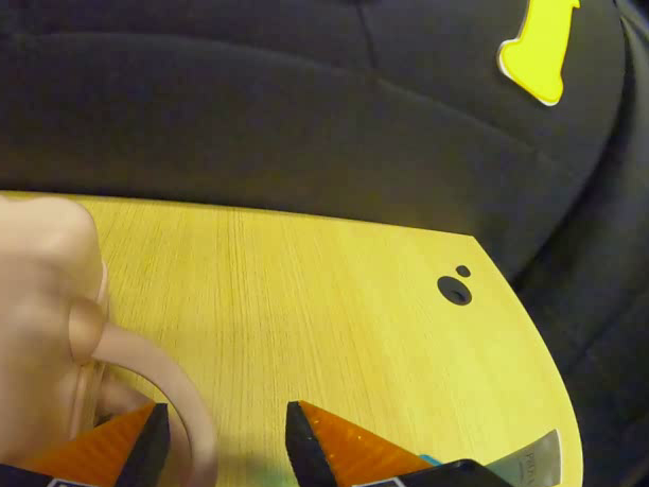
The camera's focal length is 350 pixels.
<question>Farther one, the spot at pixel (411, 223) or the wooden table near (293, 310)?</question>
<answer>The spot at pixel (411, 223)</answer>
